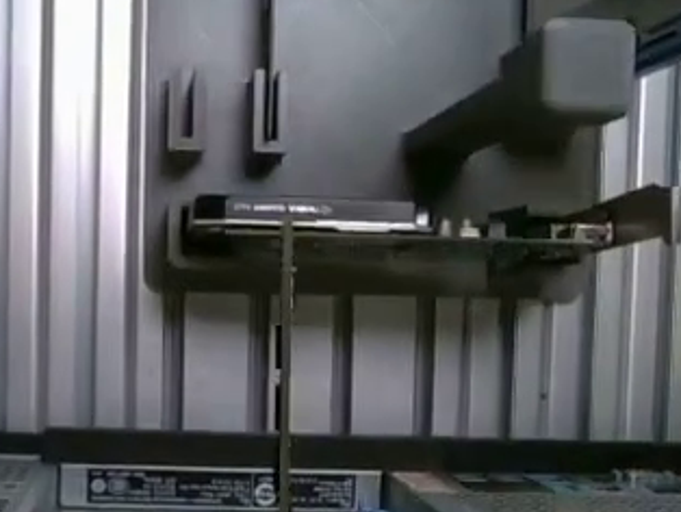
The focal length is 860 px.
How far away from the viewer does the point at (248, 430) sit? No need to be exact.
39 cm
How far off is the point at (96, 328) from whoever took this picture? No need to be exact.
38 cm
From the point at (68, 122), how far is the point at (473, 259)? No need to be exact.
19 cm
Estimate the distance between the camera and the point at (473, 259). No need to be exact.
37 cm
